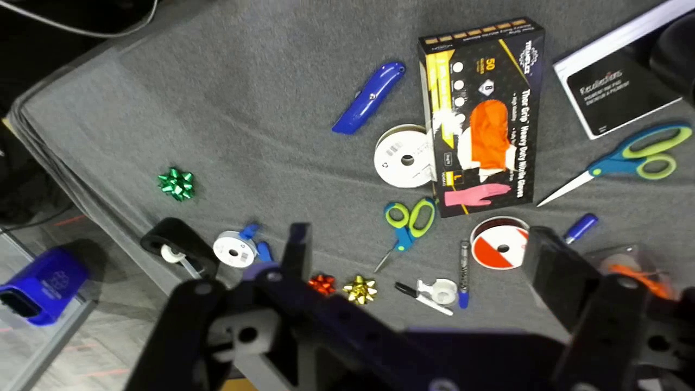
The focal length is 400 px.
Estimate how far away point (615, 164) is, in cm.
56.6
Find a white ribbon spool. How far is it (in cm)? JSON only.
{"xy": [402, 158], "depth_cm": 61.1}
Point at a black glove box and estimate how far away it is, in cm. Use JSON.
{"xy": [486, 119], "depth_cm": 49.3}
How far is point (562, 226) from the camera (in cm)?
65.8
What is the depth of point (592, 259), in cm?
68.3
